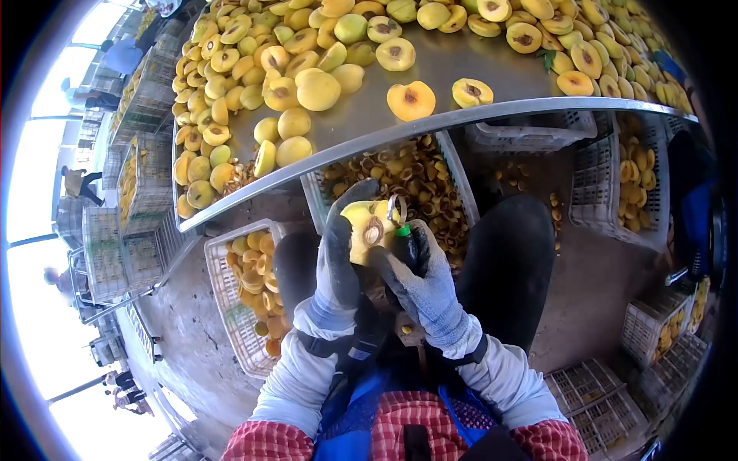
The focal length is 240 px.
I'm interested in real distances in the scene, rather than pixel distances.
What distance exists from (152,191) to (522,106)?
1311mm

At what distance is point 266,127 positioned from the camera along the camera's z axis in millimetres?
387

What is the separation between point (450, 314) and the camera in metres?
0.229

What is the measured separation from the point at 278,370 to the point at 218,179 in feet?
1.298

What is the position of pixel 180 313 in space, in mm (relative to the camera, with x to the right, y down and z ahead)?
(-1382, 554, 1285)

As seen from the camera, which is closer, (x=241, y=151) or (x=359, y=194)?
(x=359, y=194)

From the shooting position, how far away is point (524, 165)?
623 mm

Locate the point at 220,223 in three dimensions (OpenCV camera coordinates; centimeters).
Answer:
(-70.1, -7.3, 97.9)

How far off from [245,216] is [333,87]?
2.644ft

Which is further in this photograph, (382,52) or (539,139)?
(539,139)

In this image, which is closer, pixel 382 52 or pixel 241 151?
pixel 382 52

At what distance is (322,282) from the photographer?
238 mm

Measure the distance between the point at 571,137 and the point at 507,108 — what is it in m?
0.339

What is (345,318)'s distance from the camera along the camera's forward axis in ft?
0.883

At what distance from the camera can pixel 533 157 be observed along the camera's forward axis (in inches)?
24.10

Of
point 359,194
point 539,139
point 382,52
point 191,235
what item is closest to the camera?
point 359,194

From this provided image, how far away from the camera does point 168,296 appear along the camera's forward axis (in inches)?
52.23

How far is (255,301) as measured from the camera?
28.32 inches

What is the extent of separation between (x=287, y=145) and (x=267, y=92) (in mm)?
135

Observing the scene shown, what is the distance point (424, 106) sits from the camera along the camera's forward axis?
0.308 metres

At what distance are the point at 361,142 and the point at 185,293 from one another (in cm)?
163.2

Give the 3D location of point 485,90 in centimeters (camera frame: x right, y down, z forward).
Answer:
(17.8, -22.3, 26.9)

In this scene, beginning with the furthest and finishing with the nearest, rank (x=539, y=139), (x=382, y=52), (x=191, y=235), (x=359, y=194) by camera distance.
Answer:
(x=191, y=235) > (x=539, y=139) > (x=382, y=52) > (x=359, y=194)
